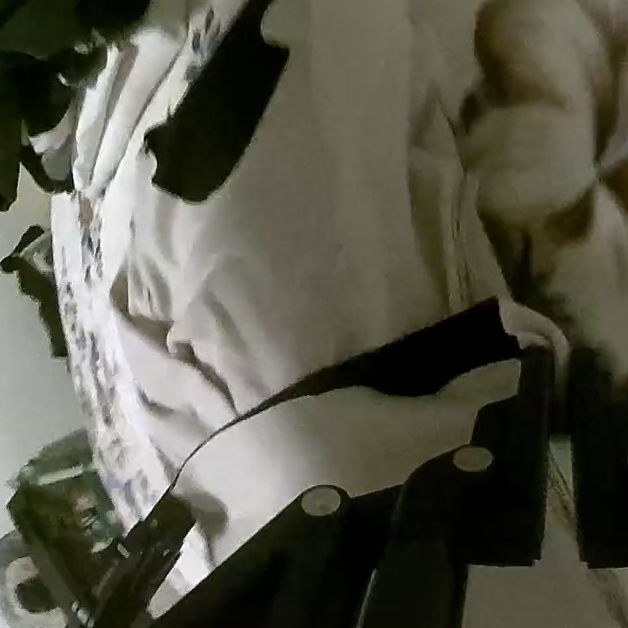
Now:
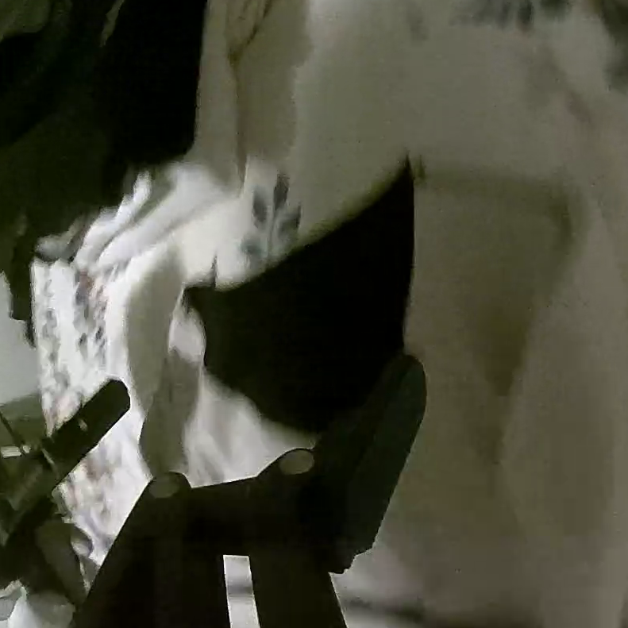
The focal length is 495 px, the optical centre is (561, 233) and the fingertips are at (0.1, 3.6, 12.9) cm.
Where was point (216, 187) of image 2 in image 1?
[168, 44]
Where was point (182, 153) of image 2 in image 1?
[140, 17]
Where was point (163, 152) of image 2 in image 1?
[126, 19]
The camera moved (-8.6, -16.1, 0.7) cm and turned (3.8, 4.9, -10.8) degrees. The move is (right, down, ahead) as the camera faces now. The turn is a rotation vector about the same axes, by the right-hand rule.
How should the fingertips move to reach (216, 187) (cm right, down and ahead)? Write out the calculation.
Match in image 1: (168, 44)
Lens distortion: too large to triangulate
Depth ≈ 25.2 cm
Right of the camera ≈ -21.6 cm
Down from the camera ≈ -2.9 cm
Offset = (right, down, depth) - fingertips = (-21.6, -2.9, 25.2) - (0.1, 3.6, 12.9) = (-21.7, -6.5, 12.3) cm
Between the fingers? no
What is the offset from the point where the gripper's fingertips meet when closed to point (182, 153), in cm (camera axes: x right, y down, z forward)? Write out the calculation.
Match in image 1: (140, 17)
Lens distortion: too large to triangulate
Depth ≈ 22.0 cm
Right of the camera ≈ -22.0 cm
Down from the camera ≈ -4.7 cm
Offset = (right, down, depth) - fingertips = (-22.0, -4.7, 22.0) - (0.1, 3.6, 12.9) = (-22.1, -8.3, 9.1) cm
Between the fingers? no
